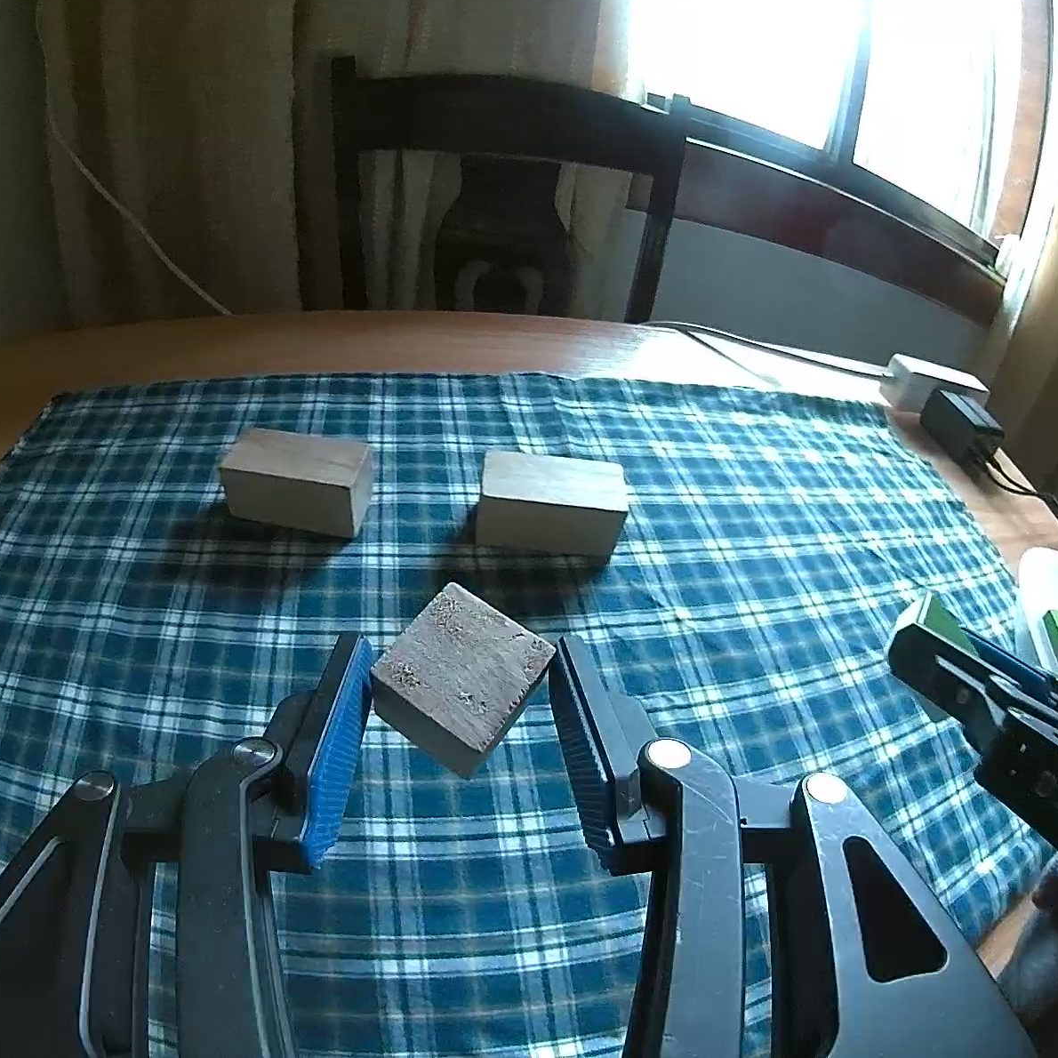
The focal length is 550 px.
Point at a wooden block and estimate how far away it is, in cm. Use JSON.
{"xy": [461, 690], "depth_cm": 10.8}
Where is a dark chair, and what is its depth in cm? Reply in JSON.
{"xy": [501, 196], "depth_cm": 54.7}
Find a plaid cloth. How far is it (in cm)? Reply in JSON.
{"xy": [101, 614], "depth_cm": 18.5}
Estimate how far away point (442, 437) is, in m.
0.284
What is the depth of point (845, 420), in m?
0.347
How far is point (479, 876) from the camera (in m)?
0.133
